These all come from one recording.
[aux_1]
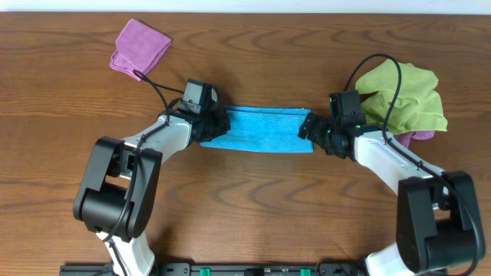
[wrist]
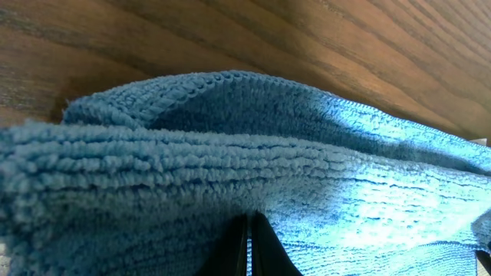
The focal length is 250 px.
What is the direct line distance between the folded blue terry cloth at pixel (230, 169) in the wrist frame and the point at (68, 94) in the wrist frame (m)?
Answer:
The folded blue terry cloth at pixel (230, 169) in the wrist frame and the point at (68, 94) in the wrist frame sit about 0.050 meters from each other.
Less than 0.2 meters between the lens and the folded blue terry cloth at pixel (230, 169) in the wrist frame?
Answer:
yes
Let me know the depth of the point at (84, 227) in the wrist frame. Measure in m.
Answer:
The camera is separated from the point at (84, 227) in the wrist frame by 0.062 meters.
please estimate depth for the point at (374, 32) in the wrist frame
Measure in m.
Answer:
The distance between the lens and the point at (374, 32) in the wrist frame is 0.124 meters.
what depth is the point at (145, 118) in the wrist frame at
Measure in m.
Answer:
The image puts the point at (145, 118) in the wrist frame at a depth of 0.073 meters.
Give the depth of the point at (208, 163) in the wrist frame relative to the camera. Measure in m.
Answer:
The depth of the point at (208, 163) in the wrist frame is 0.075 meters.
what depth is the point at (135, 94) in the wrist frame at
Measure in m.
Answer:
The camera sees the point at (135, 94) in the wrist frame at a depth of 0.072 meters.
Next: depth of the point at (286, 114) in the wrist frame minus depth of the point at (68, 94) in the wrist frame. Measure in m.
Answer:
Subtracting the depth of the point at (68, 94) in the wrist frame from that of the point at (286, 114) in the wrist frame gives 0.038 meters.
